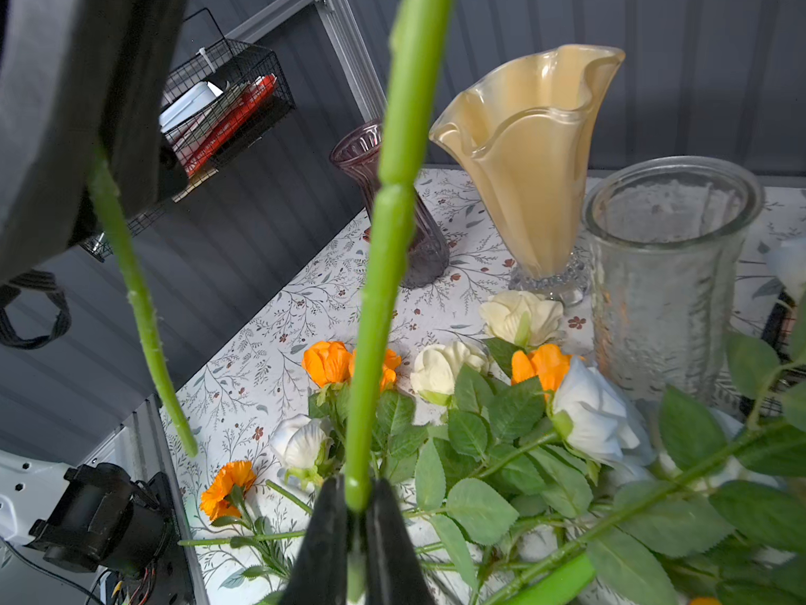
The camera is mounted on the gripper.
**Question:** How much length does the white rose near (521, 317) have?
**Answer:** 8.1cm

